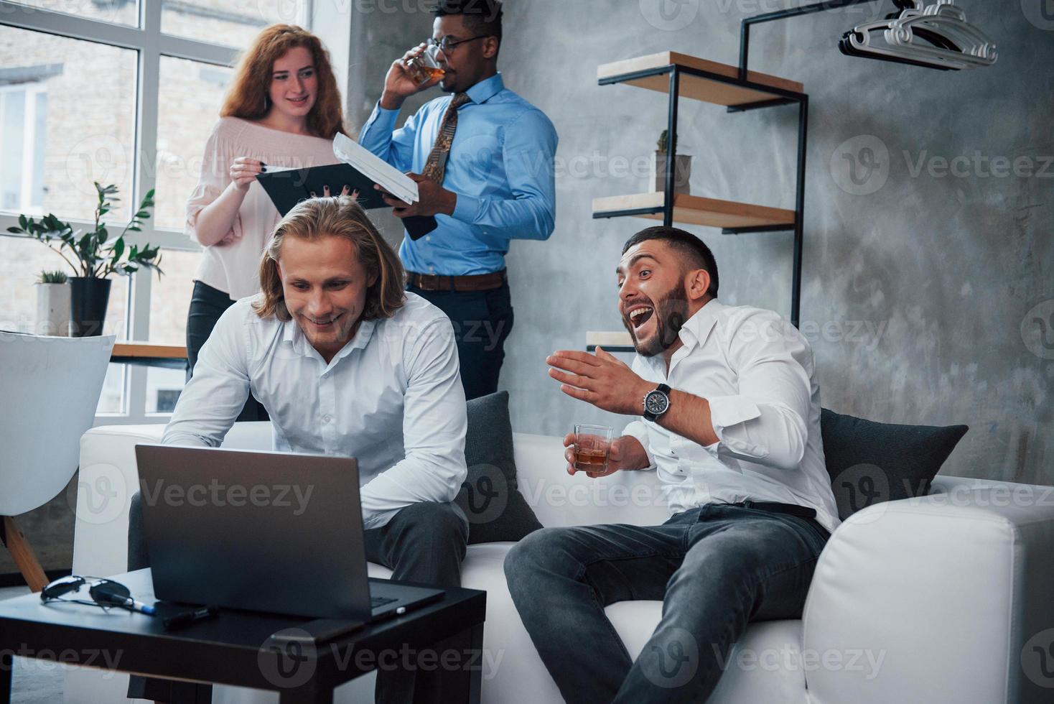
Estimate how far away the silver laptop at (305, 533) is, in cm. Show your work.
Opposite edges: (150, 572), (439, 591)
Real size ~ 36.5 cm
Size in pixels = sqrt((439 - 150)**2 + (591 - 572)**2) = 290 px
Focal length ~ 1030 px
Distance from the camera = focal length * real size / size in pixels = 1030 * 36.5 / 290 = 129.6 cm
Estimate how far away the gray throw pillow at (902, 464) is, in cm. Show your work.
Opposite edges: (821, 430), (967, 430)
Real size ~ 28.8 cm
Size in pixels = 967 - 821 = 146 px
Distance from the camera = focal length * real size / size in pixels = 1030 * 28.8 / 146 = 203.2 cm
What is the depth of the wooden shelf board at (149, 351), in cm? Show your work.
Opposite edges: (112, 349), (186, 351)
Real size ~ 23.1 cm
Size in pixels = sqrt((186 - 112)**2 + (351 - 349)**2) = 74 px
Distance from the camera = focal length * real size / size in pixels = 1030 * 23.1 / 74 = 321.5 cm
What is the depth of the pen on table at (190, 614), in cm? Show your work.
Opposite edges: (155, 614), (217, 614)
Real size ~ 7.6 cm
Size in pixels = 217 - 155 = 62 px
Distance from the camera = focal length * real size / size in pixels = 1030 * 7.6 / 62 = 126.3 cm
